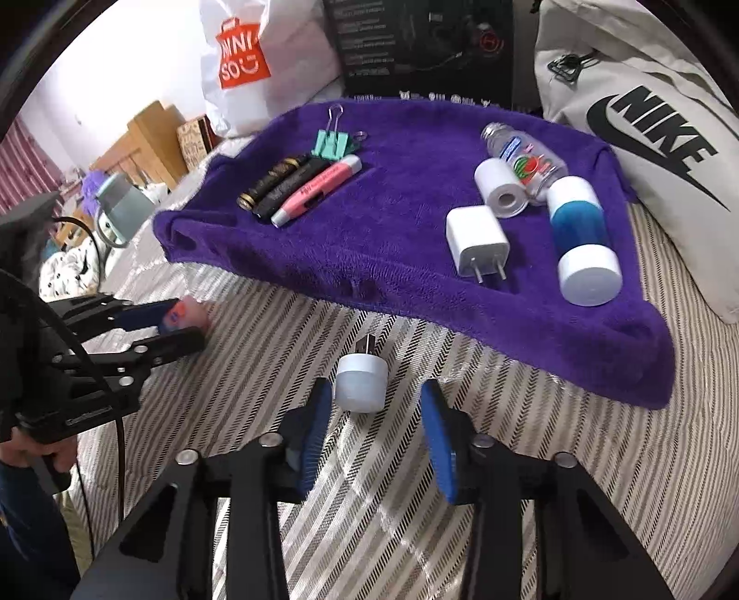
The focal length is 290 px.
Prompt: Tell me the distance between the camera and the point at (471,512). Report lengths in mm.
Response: 97 millimeters

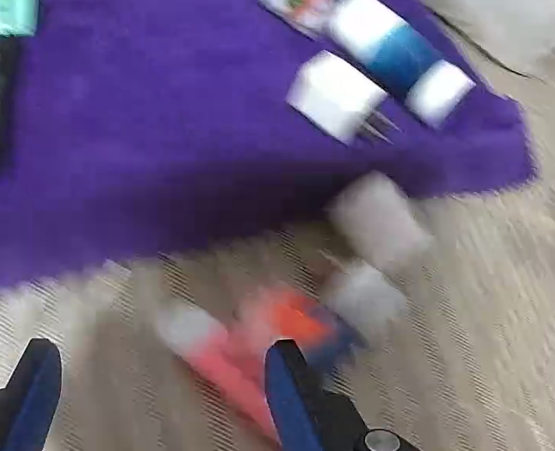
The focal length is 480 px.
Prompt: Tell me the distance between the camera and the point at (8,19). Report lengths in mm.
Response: 190 millimeters

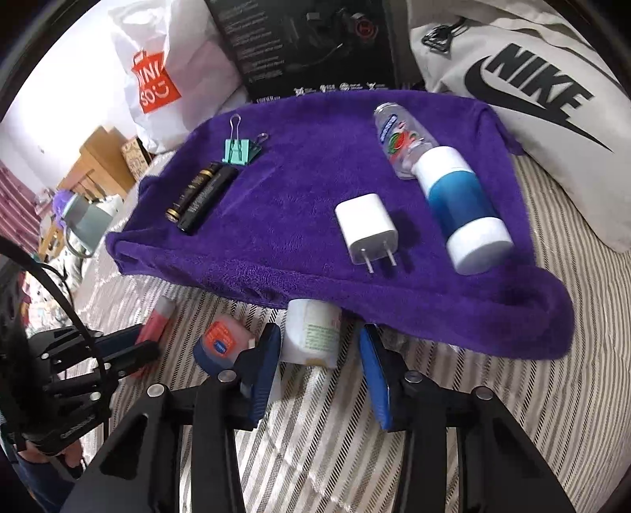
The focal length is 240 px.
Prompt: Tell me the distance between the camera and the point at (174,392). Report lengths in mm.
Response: 68 millimeters

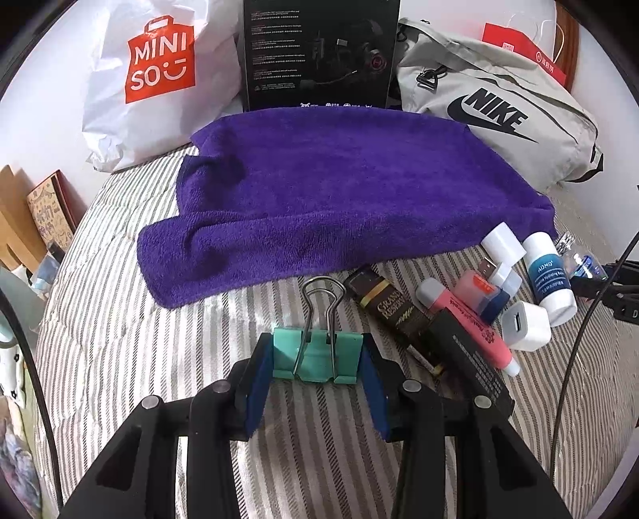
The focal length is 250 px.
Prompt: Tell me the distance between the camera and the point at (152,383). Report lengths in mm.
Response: 108 millimeters

